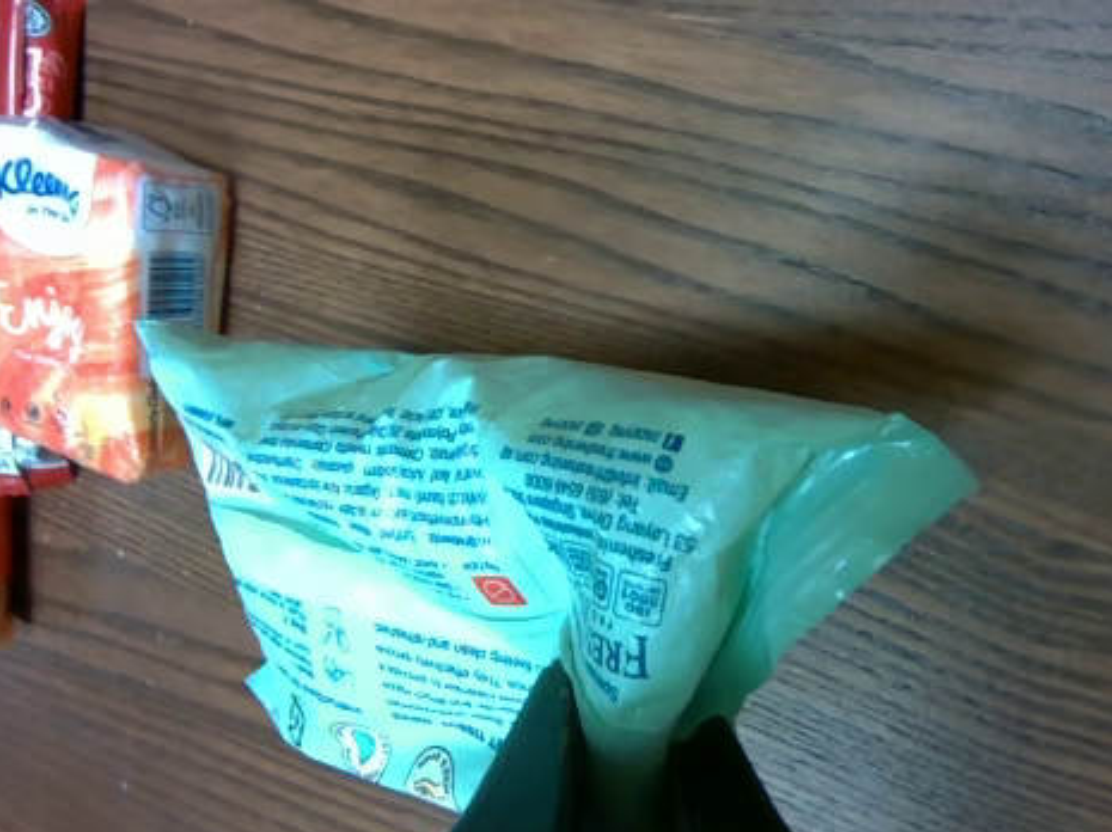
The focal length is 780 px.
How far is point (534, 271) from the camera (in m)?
0.159
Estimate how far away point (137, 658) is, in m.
0.234
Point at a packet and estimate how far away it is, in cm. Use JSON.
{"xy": [99, 213], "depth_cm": 16.4}
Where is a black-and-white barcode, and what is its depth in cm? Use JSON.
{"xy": [173, 266], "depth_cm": 17.3}
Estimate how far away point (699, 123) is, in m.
0.141
